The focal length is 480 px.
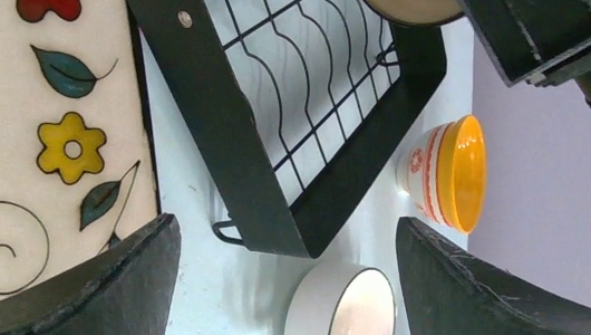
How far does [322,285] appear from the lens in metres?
0.37

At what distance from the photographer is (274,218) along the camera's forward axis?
0.28 m

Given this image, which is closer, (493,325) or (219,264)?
(493,325)

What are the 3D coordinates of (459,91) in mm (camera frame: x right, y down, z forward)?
(238, -111, 696)

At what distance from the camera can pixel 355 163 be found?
0.37 m

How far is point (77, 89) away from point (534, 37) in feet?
0.87

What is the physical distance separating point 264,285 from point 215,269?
54 mm

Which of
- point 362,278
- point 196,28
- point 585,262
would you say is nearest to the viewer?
point 196,28

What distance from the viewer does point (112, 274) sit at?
0.10 metres

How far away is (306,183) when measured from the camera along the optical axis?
1.200ft

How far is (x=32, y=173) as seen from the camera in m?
0.22

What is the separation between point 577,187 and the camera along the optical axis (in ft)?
2.37

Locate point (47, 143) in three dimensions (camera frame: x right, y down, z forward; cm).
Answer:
(-11.7, -1.1, 22.4)

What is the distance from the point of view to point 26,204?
0.22m

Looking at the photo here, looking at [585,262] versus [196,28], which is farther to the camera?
[585,262]

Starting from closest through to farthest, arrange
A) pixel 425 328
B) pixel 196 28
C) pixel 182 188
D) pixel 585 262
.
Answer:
pixel 425 328
pixel 196 28
pixel 182 188
pixel 585 262

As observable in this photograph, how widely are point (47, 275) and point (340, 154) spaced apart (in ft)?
0.78

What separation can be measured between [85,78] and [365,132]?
0.24 metres

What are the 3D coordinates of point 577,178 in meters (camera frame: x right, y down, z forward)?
(0.426, 0.016, 0.721)

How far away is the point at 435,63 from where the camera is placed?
473mm

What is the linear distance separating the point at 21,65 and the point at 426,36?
361mm

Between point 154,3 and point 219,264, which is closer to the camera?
point 154,3

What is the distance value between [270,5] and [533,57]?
175mm
